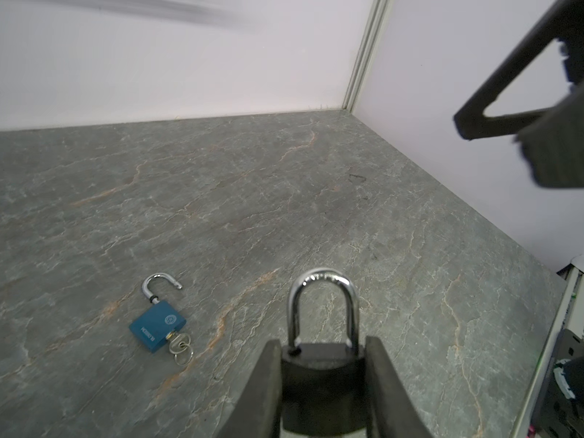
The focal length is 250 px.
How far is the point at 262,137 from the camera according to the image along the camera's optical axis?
577 mm

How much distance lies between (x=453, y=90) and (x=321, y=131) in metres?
0.34

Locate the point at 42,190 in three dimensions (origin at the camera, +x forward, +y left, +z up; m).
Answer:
(0.372, 0.334, 0.037)

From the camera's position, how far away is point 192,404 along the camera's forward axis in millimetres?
239

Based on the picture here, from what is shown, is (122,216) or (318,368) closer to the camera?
(318,368)

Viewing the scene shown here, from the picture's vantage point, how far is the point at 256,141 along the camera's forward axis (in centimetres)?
56.2

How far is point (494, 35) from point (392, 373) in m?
0.72

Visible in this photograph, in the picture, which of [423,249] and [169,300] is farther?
[423,249]

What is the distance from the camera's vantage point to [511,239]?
495mm

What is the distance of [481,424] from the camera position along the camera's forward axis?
25.6 centimetres

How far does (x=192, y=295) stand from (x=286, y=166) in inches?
11.82

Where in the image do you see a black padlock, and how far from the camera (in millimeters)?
(321, 382), 79 millimeters

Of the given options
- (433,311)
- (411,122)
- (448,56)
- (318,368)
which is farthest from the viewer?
(411,122)

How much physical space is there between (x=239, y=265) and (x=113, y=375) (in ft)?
0.51

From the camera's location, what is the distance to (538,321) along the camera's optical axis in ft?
1.19

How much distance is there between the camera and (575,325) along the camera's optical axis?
37.1cm

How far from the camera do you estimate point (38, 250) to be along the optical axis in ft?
1.03

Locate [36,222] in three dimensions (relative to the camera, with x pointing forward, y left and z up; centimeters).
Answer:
(33.8, 30.9, -0.4)
